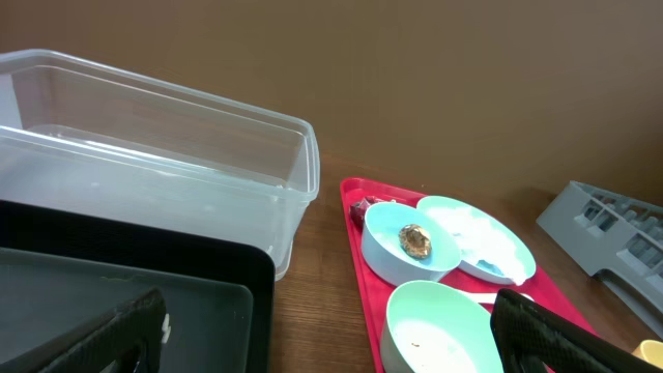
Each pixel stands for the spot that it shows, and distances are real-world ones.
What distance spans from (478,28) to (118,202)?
554 millimetres

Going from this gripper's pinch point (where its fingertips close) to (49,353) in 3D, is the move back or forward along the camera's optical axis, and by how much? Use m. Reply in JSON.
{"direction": "back", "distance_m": 0.035}

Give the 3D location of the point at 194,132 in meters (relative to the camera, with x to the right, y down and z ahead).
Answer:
(-0.171, -0.069, 0.417)

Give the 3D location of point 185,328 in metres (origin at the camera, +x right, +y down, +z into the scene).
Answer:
(-0.113, 0.109, 0.257)

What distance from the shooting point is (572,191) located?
61.8 centimetres

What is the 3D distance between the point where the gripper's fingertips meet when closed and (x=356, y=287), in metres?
0.27

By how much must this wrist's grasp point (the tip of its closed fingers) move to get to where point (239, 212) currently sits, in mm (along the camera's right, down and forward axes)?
(-76, -13, 185)

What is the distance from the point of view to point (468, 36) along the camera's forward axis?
0.54m

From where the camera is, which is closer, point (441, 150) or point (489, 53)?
point (489, 53)

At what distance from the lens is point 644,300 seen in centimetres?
48.1

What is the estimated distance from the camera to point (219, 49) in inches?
20.71

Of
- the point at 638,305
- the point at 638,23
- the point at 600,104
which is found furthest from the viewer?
the point at 600,104

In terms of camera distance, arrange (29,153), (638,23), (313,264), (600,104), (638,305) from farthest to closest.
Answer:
1. (600,104)
2. (638,23)
3. (638,305)
4. (313,264)
5. (29,153)

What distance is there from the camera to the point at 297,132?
42.2 centimetres

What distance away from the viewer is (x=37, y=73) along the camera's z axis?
0.36m

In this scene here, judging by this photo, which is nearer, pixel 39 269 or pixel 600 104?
pixel 39 269

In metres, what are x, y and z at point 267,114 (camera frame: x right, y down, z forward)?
(-0.078, -0.089, 0.411)

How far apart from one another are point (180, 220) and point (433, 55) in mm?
469

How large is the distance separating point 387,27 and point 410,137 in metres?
0.20

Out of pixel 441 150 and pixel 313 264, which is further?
pixel 441 150

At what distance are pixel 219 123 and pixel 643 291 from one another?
2.074 feet

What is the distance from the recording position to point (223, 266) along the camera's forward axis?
298 millimetres

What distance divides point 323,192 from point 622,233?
47.6 cm

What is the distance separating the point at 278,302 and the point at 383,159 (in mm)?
402

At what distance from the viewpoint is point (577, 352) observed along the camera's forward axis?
0.208 ft

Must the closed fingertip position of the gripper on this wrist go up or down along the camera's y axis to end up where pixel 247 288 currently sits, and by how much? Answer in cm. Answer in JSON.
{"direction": "down", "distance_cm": 5.8}

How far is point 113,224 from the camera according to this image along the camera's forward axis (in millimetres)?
266
